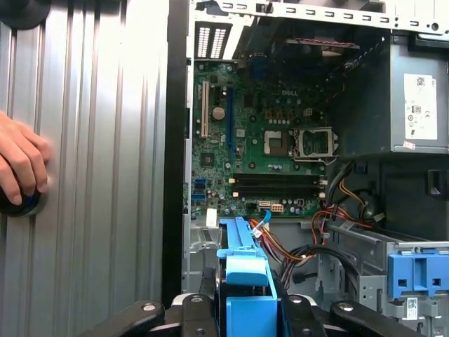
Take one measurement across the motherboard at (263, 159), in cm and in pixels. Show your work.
Physical span ≈ 21.3 cm
Opposite edges: (262, 212), (266, 79)
Span in pixels = √((266 - 262)² + (212 - 79)²) = 133 px
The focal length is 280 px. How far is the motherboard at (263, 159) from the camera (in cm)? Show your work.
Depth = focal length × physical span / span in pixels = 280 × 21.3 / 133 = 44.8 cm
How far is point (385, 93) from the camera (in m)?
0.332
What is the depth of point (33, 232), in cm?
42.5
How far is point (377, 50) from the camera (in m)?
0.348
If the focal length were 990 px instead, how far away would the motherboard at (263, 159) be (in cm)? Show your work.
Depth = focal length × physical span / span in pixels = 990 × 21.3 / 133 = 158.5 cm
